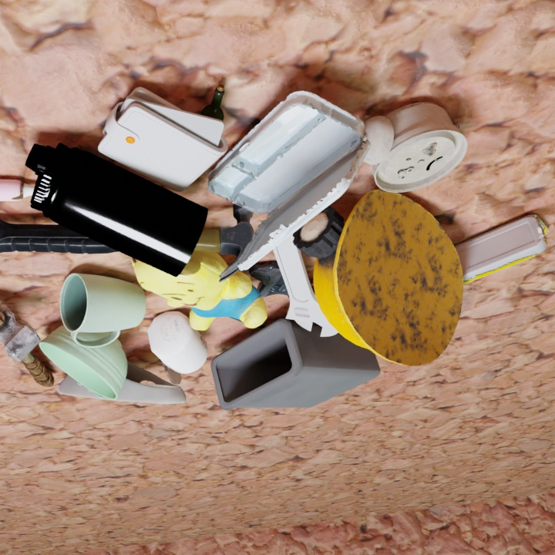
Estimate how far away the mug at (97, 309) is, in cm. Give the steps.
Endpoints: (59, 307), (146, 307)
True size ≈ 12.4 cm
Size in pixels = 146 − 59 = 87 px
Focal length ≈ 710 px
Distance from the camera = focal length × true size ÷ size in pixels = 710 × 12.4 ÷ 87 = 101.2 cm
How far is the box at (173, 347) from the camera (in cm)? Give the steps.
Endpoints: (158, 315), (195, 372)
True size ≈ 11.2 cm
Size in pixels = √((195 − 158)² + (372 − 315)²) = 68 px
Distance from the camera = focal length × true size ÷ size in pixels = 710 × 11.2 ÷ 68 = 116.9 cm
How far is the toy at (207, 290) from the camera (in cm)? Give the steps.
Endpoints: (132, 261), (266, 319)
True size ≈ 20.0 cm
Size in pixels = √((266 − 132)² + (319 − 261)²) = 146 px
Distance from the camera = focal length × true size ÷ size in pixels = 710 × 20.0 ÷ 146 = 97.3 cm
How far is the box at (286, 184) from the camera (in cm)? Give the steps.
Endpoints: (365, 131), (221, 276)
True size ≈ 21.9 cm
Size in pixels = √((365 − 221)² + (276 − 131)²) = 204 px
Distance from the camera = focal length × true size ÷ size in pixels = 710 × 21.9 ÷ 204 = 76.2 cm
